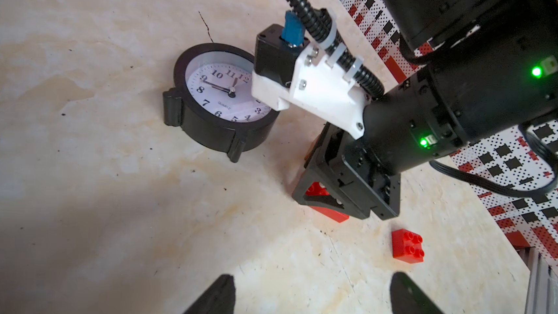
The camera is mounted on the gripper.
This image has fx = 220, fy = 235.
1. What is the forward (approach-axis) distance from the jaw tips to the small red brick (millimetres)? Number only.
137
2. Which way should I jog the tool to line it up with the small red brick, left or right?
right
